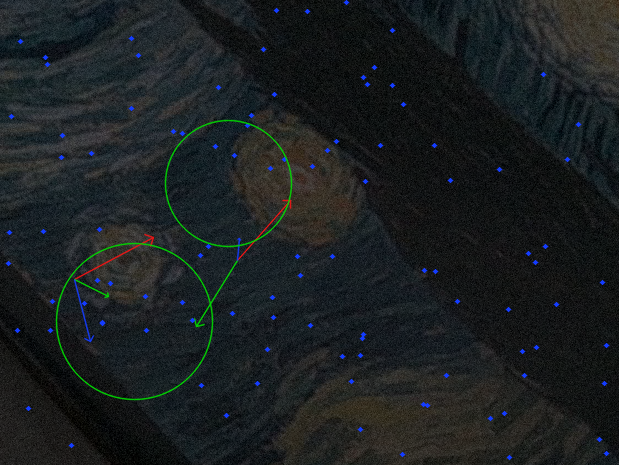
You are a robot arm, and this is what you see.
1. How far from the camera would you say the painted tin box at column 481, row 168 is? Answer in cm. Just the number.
11.0
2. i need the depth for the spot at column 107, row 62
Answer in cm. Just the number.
10.1
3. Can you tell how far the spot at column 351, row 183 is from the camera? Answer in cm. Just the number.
10.4
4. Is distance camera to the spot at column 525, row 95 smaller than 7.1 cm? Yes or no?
no
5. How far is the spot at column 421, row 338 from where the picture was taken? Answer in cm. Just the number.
10.0
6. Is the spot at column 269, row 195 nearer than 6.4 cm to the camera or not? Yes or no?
no
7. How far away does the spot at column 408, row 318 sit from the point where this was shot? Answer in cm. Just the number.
10.0
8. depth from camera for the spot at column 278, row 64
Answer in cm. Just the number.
10.7
